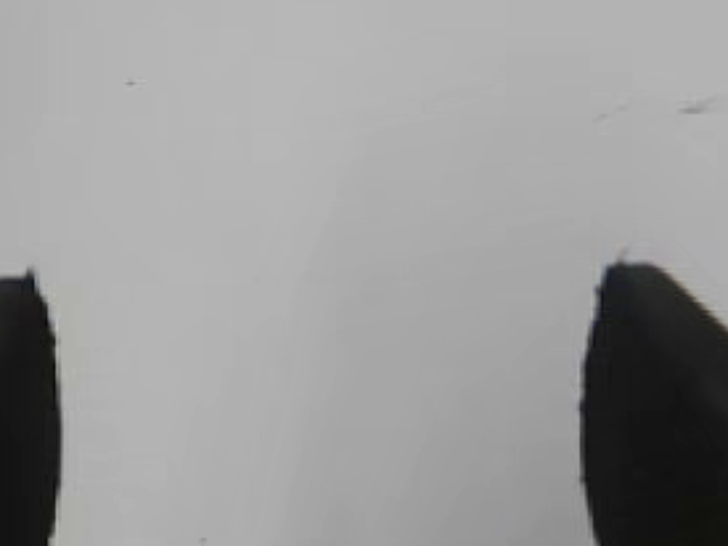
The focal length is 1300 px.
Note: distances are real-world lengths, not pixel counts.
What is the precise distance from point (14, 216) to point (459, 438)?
0.138 m

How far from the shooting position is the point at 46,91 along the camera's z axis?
383 millimetres

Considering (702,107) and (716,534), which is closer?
(716,534)

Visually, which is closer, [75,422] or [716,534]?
[716,534]

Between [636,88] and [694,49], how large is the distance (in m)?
0.024

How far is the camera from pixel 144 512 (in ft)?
1.074

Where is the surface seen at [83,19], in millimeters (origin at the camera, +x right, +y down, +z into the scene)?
(-87, -78, 396)

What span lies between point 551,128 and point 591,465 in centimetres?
26.0

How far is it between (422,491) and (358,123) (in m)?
0.108

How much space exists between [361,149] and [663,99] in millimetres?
90

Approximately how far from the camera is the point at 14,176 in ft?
1.214

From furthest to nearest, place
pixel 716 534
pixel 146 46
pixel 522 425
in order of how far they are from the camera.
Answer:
1. pixel 146 46
2. pixel 522 425
3. pixel 716 534

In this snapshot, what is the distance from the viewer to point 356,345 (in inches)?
13.60

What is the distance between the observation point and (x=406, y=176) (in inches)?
14.47

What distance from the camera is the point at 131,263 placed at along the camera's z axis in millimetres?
357

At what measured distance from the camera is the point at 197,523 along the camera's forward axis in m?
0.326

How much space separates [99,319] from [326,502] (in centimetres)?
7.8

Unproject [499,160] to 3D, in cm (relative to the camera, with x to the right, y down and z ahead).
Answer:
(3.9, -3.2, 36.9)

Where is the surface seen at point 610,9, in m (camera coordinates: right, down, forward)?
(0.076, -0.080, 0.392)

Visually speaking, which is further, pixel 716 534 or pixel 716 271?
pixel 716 271

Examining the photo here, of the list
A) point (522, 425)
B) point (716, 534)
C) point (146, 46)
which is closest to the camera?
point (716, 534)

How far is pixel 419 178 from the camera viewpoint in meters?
0.367

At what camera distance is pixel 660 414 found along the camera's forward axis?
0.103m
